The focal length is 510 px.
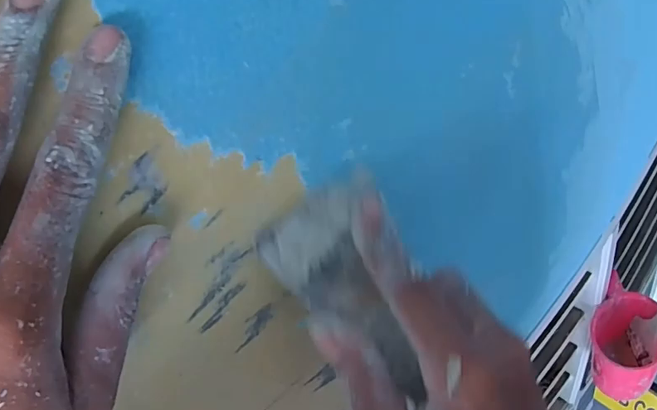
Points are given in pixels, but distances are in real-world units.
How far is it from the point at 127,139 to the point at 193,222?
0.043 m

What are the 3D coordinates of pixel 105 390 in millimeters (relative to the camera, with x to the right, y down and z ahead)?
(-71, 59, 144)

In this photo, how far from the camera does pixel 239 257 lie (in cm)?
21.1

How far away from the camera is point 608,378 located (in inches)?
26.61

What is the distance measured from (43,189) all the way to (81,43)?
2.03 inches

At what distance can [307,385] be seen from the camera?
27.0 centimetres

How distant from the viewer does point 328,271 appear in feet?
0.733

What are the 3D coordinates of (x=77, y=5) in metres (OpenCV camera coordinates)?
(-0.074, -0.067, 0.139)

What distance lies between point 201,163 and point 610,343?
809 mm

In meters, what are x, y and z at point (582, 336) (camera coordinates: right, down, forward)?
(0.436, 0.193, 0.763)

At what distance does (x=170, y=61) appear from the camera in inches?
6.56

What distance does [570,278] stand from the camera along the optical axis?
538mm

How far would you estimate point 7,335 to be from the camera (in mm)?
103

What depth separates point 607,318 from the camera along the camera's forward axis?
72.3 cm

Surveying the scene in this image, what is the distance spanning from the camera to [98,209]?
0.163m
